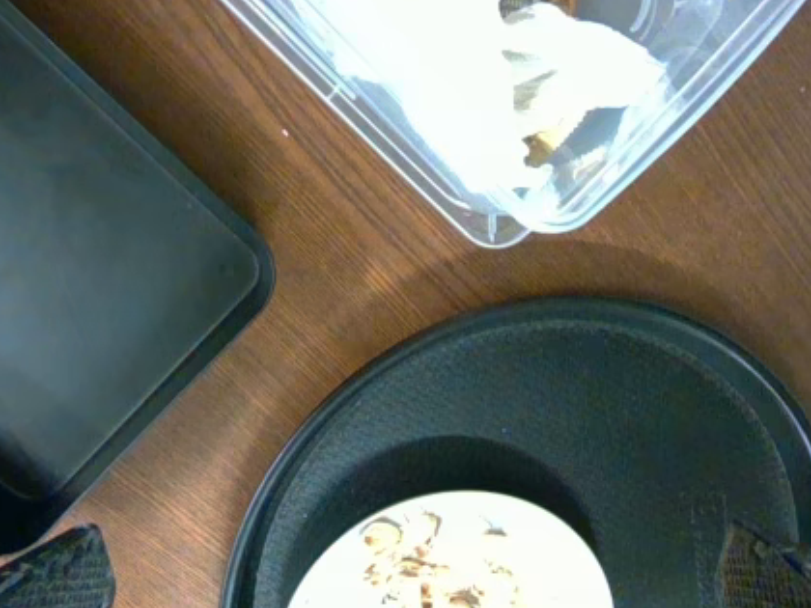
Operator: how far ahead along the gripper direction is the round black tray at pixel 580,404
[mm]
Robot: Approximately 226 millimeters.
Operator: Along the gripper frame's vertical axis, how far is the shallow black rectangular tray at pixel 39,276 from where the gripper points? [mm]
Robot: Down 32 millimeters.
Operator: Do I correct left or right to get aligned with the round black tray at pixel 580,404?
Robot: Right.
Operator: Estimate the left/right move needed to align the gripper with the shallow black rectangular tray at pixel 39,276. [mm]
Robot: Left 179 millimeters.
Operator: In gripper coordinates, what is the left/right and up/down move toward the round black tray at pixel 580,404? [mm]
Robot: Right 88 millimeters, down 116 millimeters.
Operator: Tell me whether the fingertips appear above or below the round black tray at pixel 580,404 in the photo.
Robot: Below.
